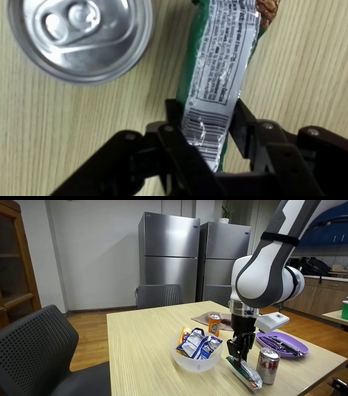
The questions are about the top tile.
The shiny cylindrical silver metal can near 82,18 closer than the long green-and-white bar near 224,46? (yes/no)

yes

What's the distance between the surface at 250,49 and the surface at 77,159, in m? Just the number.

0.168

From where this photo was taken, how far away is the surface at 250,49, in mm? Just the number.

144

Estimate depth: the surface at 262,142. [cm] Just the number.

11.5

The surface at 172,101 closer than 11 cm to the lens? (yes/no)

no

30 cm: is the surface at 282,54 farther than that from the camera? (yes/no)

no

